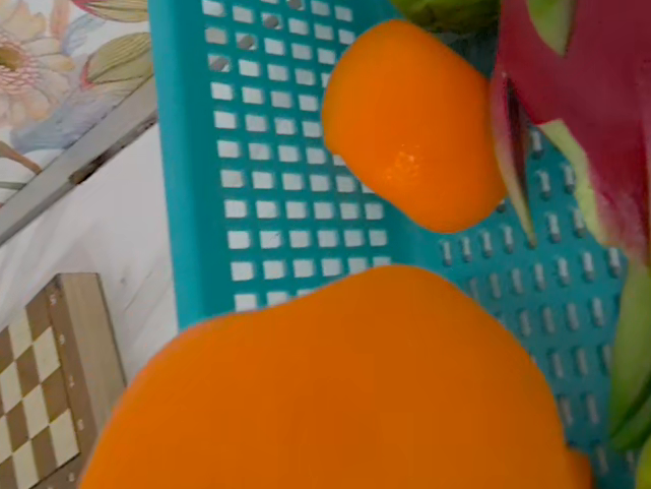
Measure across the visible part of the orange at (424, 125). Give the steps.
True size ≈ 5.0 cm
Edges: (372, 190), (471, 67)
Size in pixels = √((471 − 372)² + (190 − 67)²) = 158 px
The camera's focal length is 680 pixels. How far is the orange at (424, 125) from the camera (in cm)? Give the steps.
Distance from the camera = focal length × true size ÷ size in pixels = 680 × 5.0 ÷ 158 = 21.5 cm
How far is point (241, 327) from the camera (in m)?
0.08
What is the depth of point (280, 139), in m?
0.27
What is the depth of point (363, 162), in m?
0.24
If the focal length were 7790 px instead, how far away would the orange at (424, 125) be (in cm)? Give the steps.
Distance from the camera = focal length × true size ÷ size in pixels = 7790 × 5.0 ÷ 158 = 246.5 cm
